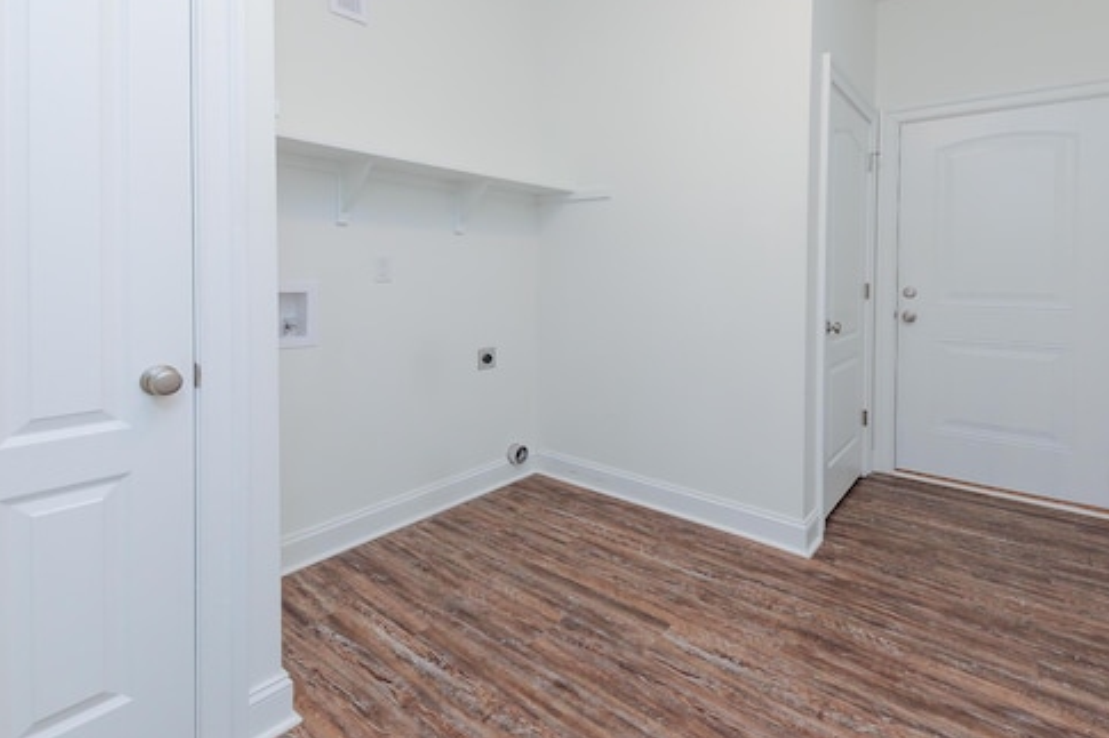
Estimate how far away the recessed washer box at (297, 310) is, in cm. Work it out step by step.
Opposite edges: (297, 282), (297, 346)
Actual span ≈ 24.6 cm
Span in pixels = 346 − 282 = 64 px
Focal length ≈ 630 px
Distance from the camera = focal length × actual span / span in pixels = 630 × 24.6 / 64 = 242.2 cm
